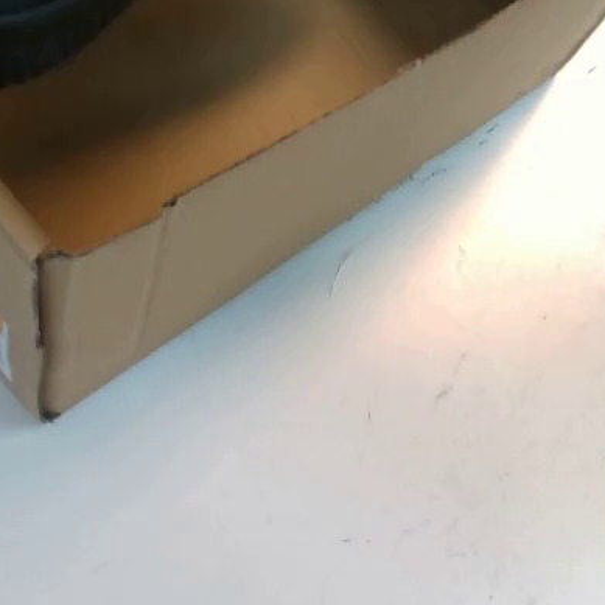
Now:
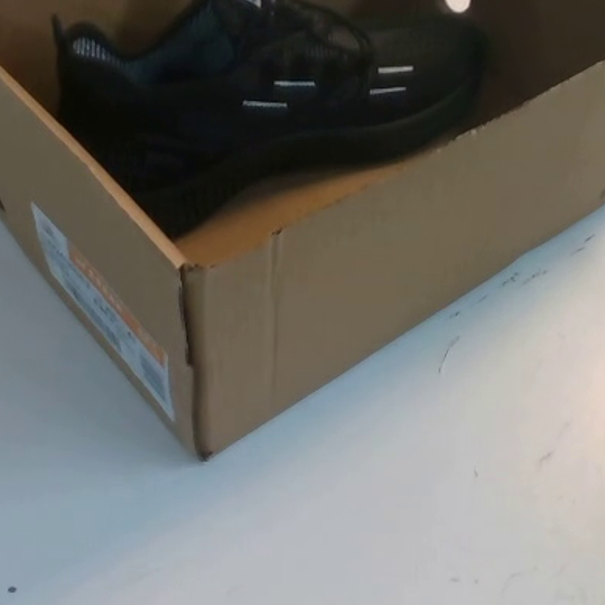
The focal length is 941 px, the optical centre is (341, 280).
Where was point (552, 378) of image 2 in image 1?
[449, 304]
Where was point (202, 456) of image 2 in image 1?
[47, 417]
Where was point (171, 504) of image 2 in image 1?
[14, 474]
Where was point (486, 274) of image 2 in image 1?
[383, 181]
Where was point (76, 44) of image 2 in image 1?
out of view
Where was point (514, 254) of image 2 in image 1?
[414, 155]
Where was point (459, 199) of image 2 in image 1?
[379, 125]
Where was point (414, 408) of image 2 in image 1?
[299, 343]
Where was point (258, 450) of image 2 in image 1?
[119, 400]
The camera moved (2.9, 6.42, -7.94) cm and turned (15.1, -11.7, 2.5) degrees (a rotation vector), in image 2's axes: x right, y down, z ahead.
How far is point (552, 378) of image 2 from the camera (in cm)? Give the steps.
Same point in image 1: (449, 304)
Lens distortion: small
Without the rotation = (449, 304) rotated by (-15.1, 11.7, -2.5) degrees = (669, 558)
Disparity in y = 558 - 378 = 180 px
Pixels from centre = 558 - 280 = 278 px
Depth = (focal length * move down - pixels from centre * move ahead) / disparity = (941 * 6.42 - 278 * (-7.94)) / 180 = (6041.22 - (-2207.32)) / 180 = 8248.54 / 180 = 45.8 cm
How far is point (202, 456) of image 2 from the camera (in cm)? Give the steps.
Same point in image 1: (47, 417)
Lens distortion: small
Without the rotation = (47, 417) rotated by (-15.1, 11.7, -2.5) degrees = (246, 685)
Disparity in y = 685 - 456 = 229 px
Pixels from centre = 685 - 280 = 405 px
Depth = (focal length * move down - pixels from centre * move ahead) / disparity = (941 * 6.42 - 405 * (-7.94)) / 229 = (6041.22 - (-3215.7)) / 229 = 9256.92 / 229 = 40.4 cm
